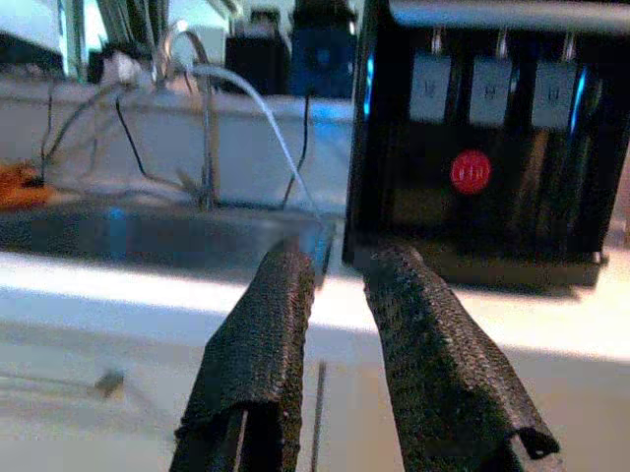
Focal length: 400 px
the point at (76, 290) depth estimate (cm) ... 34
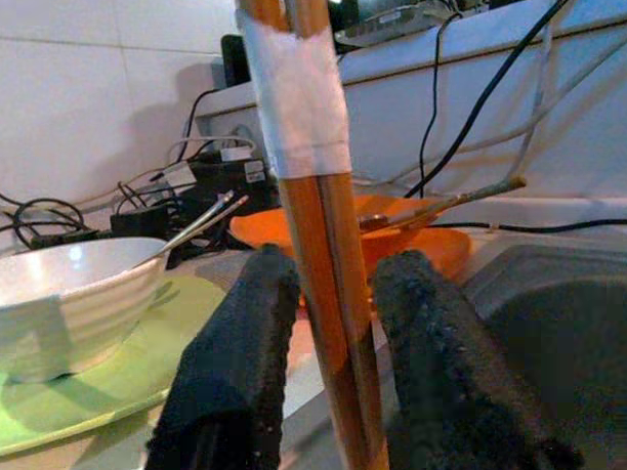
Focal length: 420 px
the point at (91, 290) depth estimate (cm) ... 22
